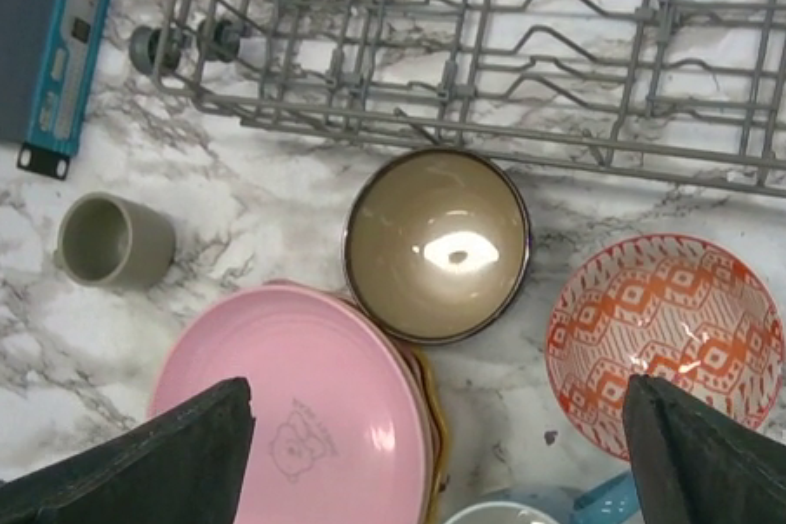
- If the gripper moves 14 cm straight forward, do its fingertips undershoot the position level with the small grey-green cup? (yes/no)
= yes
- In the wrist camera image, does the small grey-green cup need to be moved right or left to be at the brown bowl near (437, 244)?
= right
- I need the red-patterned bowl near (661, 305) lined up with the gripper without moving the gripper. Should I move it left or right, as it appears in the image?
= left
